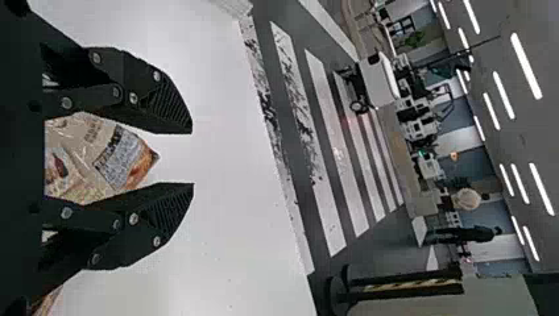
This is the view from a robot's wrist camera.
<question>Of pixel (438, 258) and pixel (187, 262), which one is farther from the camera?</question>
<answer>pixel (438, 258)</answer>
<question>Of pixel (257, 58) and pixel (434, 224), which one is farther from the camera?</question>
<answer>pixel (434, 224)</answer>
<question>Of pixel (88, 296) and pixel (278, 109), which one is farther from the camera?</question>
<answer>pixel (278, 109)</answer>
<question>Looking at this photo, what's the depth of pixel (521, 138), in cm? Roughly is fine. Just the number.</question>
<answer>684</answer>
